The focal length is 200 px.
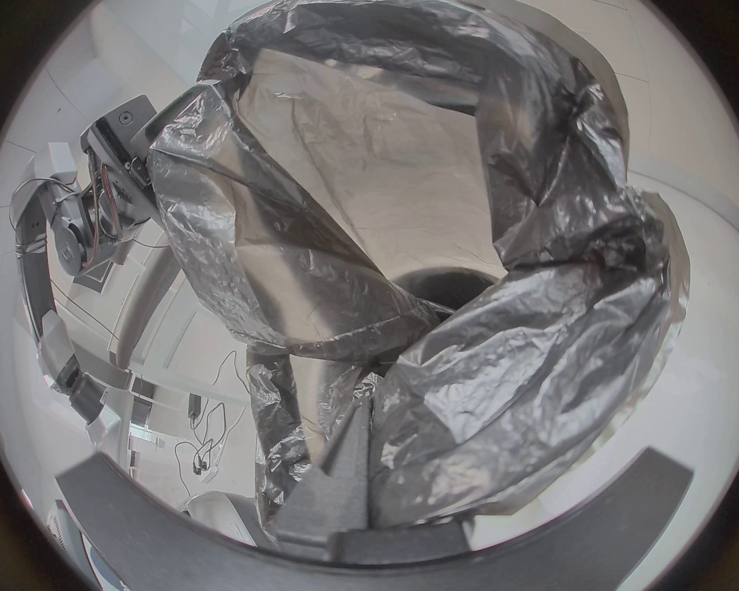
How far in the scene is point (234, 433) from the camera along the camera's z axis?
1.833 feet

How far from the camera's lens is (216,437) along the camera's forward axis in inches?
22.79

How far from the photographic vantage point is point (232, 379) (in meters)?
0.717

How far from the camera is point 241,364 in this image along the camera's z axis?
0.741 metres
